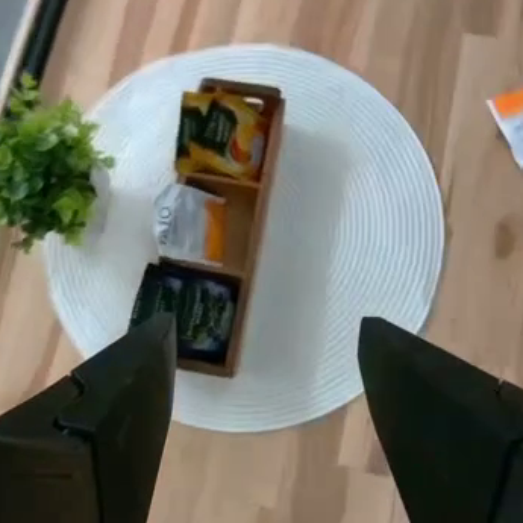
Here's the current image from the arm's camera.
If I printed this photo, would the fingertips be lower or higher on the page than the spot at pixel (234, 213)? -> lower
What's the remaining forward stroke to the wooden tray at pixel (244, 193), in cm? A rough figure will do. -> 34 centimeters
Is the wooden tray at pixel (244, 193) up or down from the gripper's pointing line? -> down
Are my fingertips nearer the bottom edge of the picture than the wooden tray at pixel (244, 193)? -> yes
